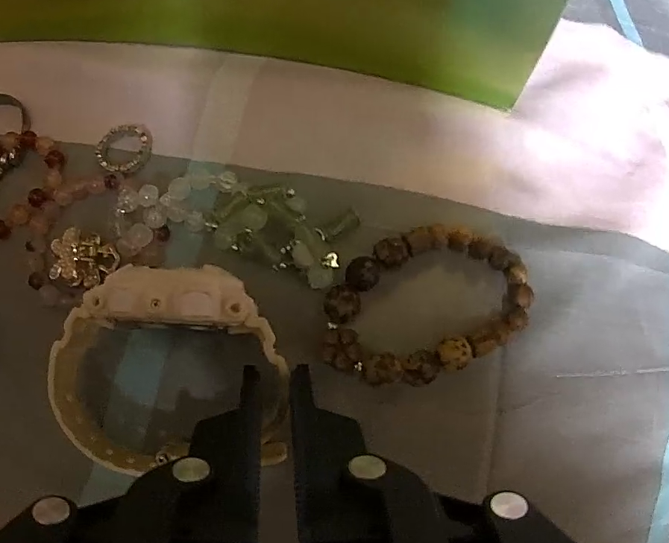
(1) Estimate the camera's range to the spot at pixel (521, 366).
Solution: 5.7 inches
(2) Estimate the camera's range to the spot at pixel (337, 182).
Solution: 6.4 inches
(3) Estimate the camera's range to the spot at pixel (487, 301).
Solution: 6.0 inches
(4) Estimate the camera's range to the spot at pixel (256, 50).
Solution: 6.9 inches
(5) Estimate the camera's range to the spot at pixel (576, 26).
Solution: 8.0 inches
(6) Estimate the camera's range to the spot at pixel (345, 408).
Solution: 5.5 inches
